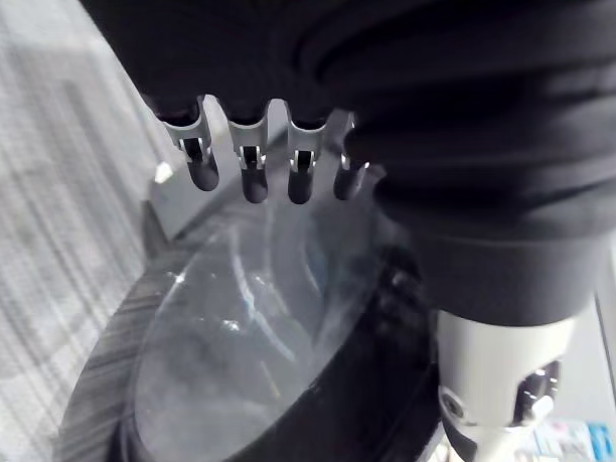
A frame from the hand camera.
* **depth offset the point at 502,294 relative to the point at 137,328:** -19.5cm.
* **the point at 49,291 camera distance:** 51.7cm.
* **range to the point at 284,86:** 8.4cm.
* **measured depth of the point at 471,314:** 7.6cm.
